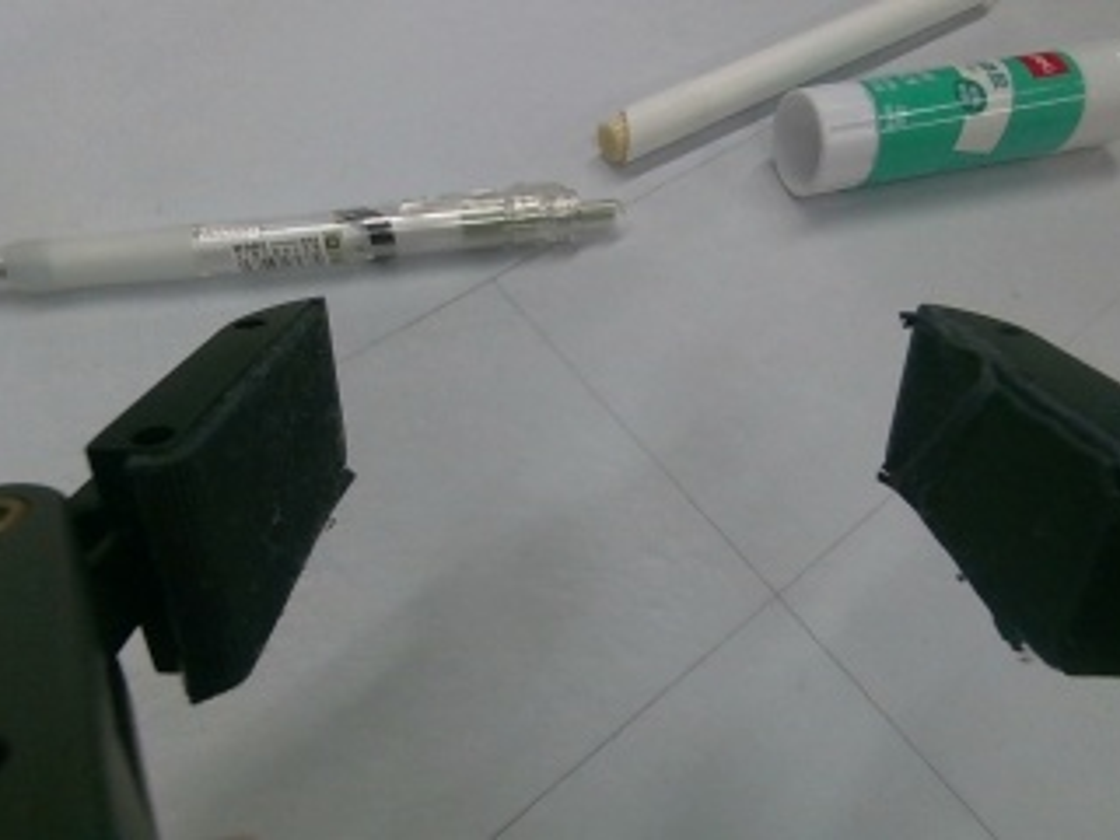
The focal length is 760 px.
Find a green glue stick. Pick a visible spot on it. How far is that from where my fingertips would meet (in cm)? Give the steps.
Where the fingertips would meet: pixel (600, 387), depth: about 10.8 cm
Green glue stick: pixel (897, 127), depth: about 17.6 cm
Forward = object depth - fingertip depth = 17.6 - 10.8 = 6.8 cm
Right of the fingertips: about 7.2 cm
Down from the fingertips: about -6.4 cm
Straight-line distance = sqrt(forward^2 + right^2 + down^2) = sqrt(6.8^2 + 7.2^2 + (-6.4)^2) = 11.8 cm
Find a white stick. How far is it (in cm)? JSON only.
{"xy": [705, 99], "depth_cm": 19.5}
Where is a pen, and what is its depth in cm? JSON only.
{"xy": [526, 215], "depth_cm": 17.6}
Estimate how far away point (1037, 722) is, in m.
0.132
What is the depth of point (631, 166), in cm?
19.5
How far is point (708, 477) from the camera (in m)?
0.153
